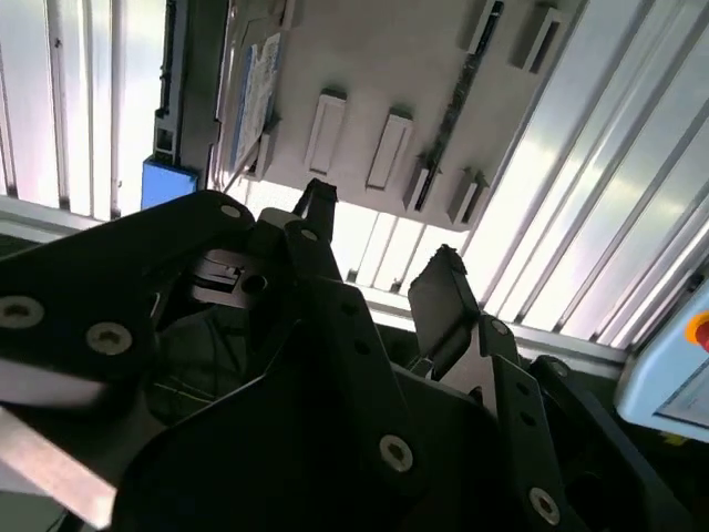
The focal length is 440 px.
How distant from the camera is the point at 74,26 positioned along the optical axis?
0.932 feet

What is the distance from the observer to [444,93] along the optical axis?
0.296 meters

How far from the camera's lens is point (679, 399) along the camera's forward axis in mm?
410

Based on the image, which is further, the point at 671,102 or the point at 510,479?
the point at 671,102

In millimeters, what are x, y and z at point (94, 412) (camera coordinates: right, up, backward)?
(-35, -20, -59)

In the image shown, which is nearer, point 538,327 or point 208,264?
point 208,264

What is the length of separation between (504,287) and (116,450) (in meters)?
0.368

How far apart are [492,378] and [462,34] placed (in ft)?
0.827

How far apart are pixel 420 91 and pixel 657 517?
0.269 meters

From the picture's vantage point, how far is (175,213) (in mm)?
93

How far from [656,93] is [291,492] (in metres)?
0.358

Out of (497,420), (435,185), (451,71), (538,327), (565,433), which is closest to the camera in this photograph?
(497,420)

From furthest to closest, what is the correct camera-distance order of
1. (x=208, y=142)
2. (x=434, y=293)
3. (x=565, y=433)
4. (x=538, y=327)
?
(x=538, y=327) → (x=208, y=142) → (x=434, y=293) → (x=565, y=433)

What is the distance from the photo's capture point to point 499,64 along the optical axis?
0.938 ft

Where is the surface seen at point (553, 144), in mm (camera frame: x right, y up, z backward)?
(147, 88, -321)

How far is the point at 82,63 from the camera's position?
296 millimetres

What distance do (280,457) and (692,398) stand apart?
1.600ft

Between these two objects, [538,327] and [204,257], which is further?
[538,327]

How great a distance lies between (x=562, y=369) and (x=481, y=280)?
0.275m

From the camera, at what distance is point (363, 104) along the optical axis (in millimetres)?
299

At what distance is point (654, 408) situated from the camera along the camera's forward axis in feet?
1.363

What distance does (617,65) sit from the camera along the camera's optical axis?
11.52 inches

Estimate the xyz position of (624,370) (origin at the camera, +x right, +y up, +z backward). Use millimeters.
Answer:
(264, -104, -423)
